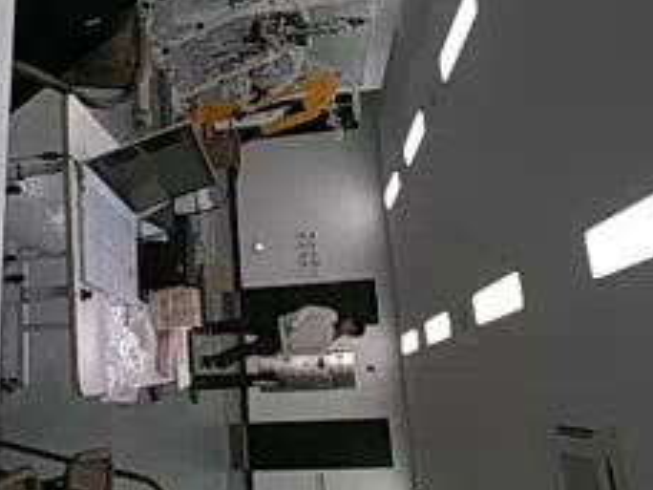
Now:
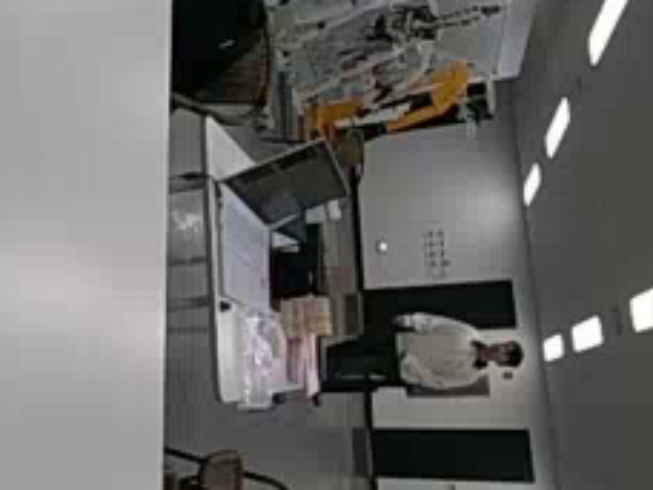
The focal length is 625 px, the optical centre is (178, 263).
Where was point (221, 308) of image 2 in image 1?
[82, 296]
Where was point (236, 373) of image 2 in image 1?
[98, 365]
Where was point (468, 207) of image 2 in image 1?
[337, 210]
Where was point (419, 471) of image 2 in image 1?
[291, 462]
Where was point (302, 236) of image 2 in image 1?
[170, 225]
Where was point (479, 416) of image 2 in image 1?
[345, 408]
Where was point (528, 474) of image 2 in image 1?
[387, 459]
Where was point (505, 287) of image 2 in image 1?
[368, 286]
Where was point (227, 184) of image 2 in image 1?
[90, 166]
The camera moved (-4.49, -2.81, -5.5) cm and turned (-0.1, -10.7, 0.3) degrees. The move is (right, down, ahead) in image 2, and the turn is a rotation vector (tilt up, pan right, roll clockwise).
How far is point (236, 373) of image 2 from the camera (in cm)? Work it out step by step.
In image 1: (98, 365)
Lens distortion: small
Without the rotation = (98, 365) rotated by (0.1, 10.7, -0.3) degrees = (216, 363)
Disparity in x = 216 − 236 = -20 px
Pixels from centre = 216 − 178 = 38 px
Depth = (focal length × move right − pixels from centre × move ahead) / disparity = (625 × (-4.49) − 38 × (-5.5)) / (-20) = (-2806.25 − (-209)) / (-20) = -2597.25 / (-20) = 129.9 cm
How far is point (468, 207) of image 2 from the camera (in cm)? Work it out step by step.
In image 1: (337, 210)
Lens distortion: small
Without the rotation = (337, 210) rotated by (0.1, 10.7, -0.3) degrees = (469, 204)
Disparity in y = 204 − 207 = -3 px, too small to triangulate
Depth by eye ≈ 801.5 cm
